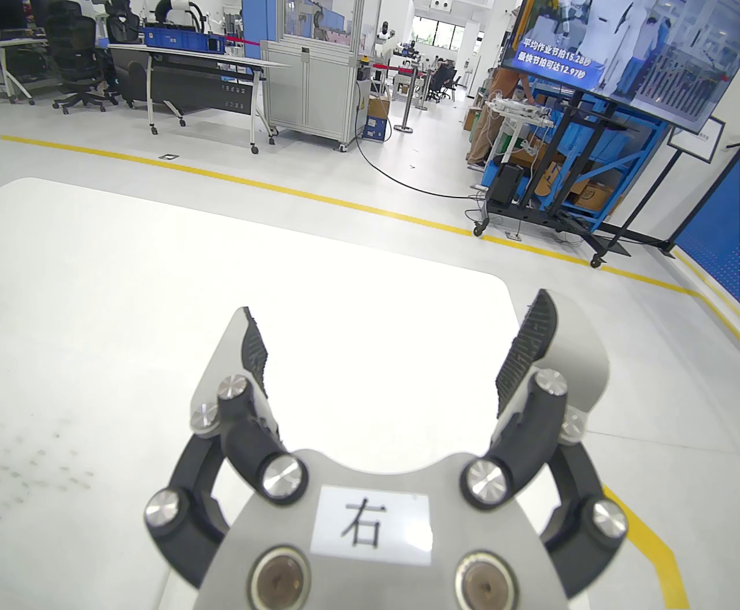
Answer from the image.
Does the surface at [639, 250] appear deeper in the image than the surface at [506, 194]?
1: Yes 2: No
1

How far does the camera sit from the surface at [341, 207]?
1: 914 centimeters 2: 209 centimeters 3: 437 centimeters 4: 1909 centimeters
2

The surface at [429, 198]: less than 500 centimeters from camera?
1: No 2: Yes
2

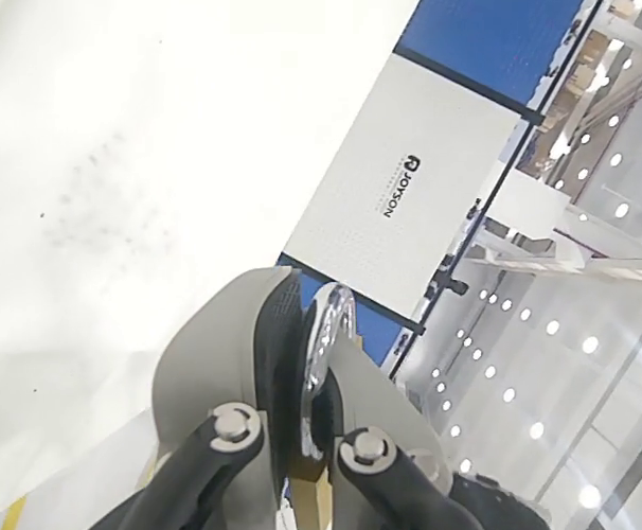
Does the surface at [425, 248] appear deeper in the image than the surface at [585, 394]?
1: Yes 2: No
2

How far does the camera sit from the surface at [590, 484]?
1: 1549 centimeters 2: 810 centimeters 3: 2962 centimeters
2

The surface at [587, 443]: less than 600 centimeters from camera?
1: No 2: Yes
1

